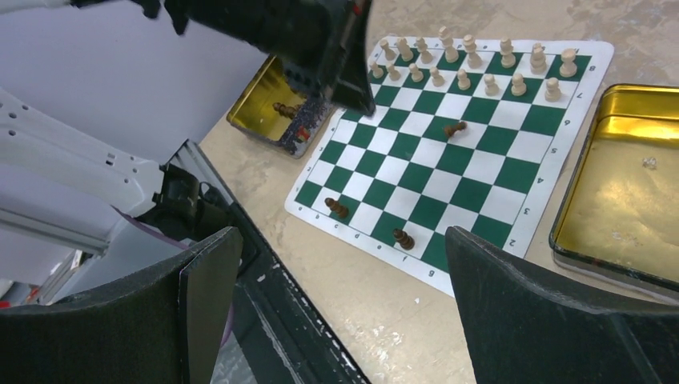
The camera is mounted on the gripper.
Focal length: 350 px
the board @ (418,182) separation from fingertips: 30.4cm
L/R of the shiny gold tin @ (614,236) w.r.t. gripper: Right
